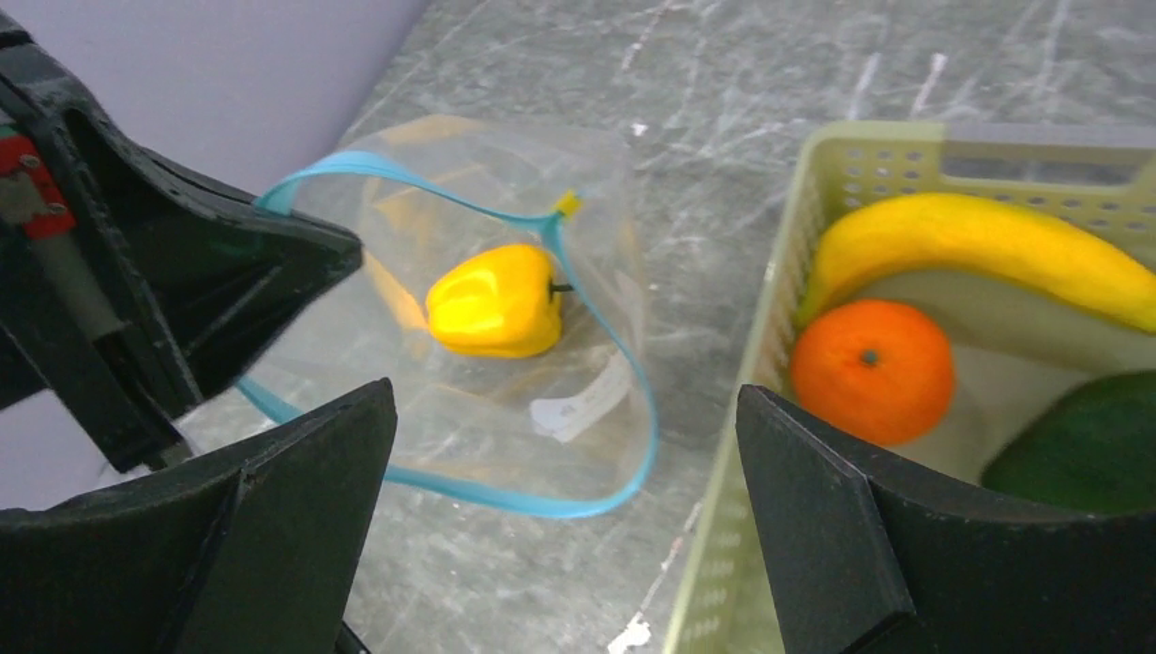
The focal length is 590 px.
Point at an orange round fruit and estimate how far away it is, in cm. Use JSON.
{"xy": [873, 368], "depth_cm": 27.4}
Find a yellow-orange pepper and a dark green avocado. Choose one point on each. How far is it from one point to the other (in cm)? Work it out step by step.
Yellow-orange pepper: pixel (491, 303), depth ≈ 38.4 cm
Dark green avocado: pixel (1077, 463), depth ≈ 25.0 cm
Offset across the image ≈ 28.2 cm
Depth offset = 38.4 − 25.0 = 13.4 cm
Distance = √(offset across the image² + depth offset²) = √(28.2² + 13.4²) = 31.2 cm
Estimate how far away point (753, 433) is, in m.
0.134
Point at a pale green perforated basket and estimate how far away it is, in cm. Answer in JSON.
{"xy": [1077, 170], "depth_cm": 27.2}
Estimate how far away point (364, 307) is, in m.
0.524
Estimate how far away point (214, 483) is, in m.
0.082
